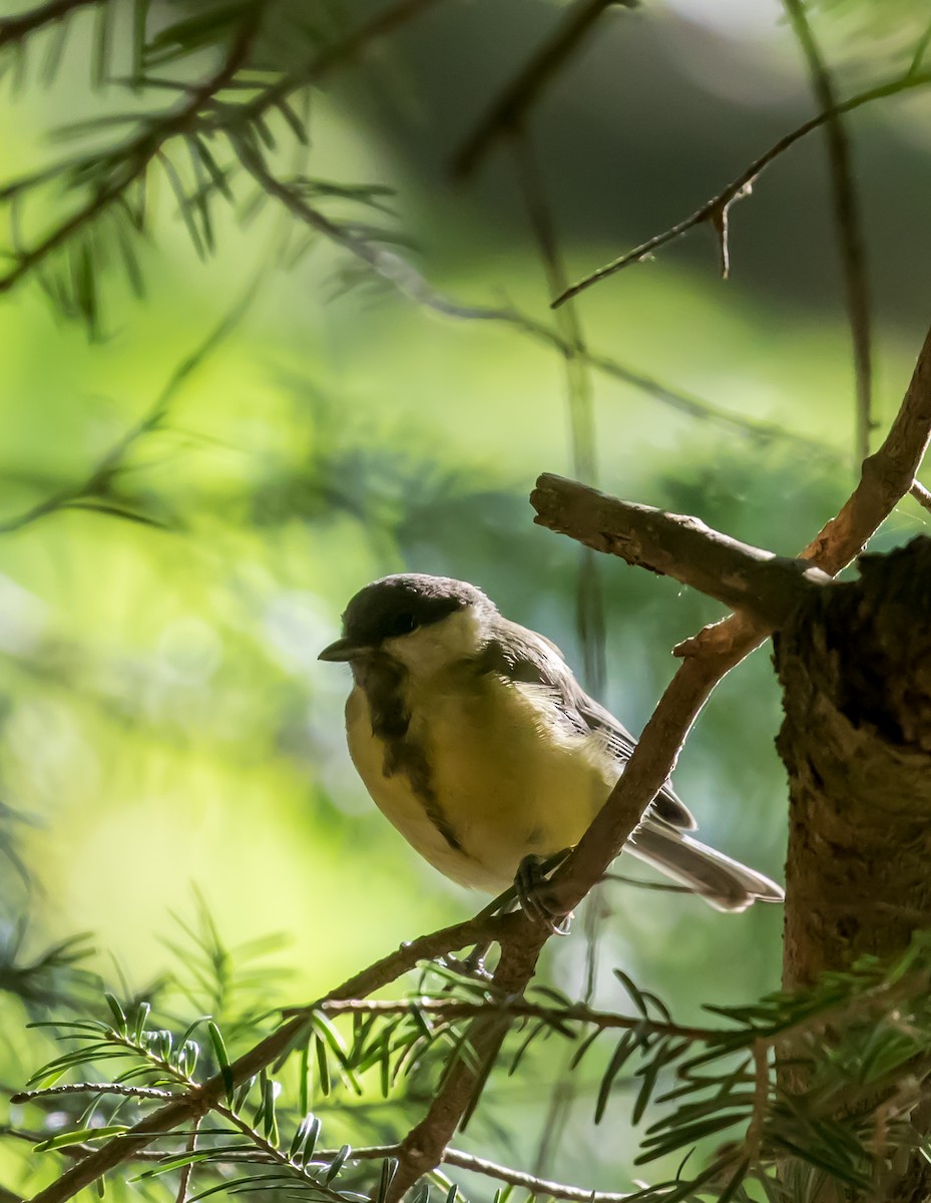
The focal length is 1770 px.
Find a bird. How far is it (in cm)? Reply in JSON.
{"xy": [496, 742], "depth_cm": 39.6}
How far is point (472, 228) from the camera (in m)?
0.577
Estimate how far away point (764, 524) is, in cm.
49.4
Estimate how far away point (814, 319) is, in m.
0.575
